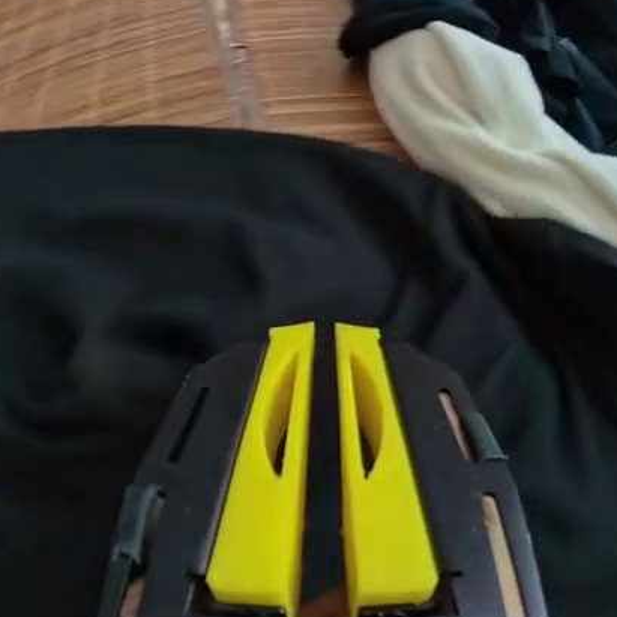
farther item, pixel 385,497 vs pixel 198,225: pixel 198,225
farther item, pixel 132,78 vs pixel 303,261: pixel 132,78
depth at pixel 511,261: 243 millimetres
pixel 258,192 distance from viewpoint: 265 millimetres
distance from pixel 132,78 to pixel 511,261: 371 millimetres
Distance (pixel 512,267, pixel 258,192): 166 millimetres
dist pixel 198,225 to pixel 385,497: 215 millimetres
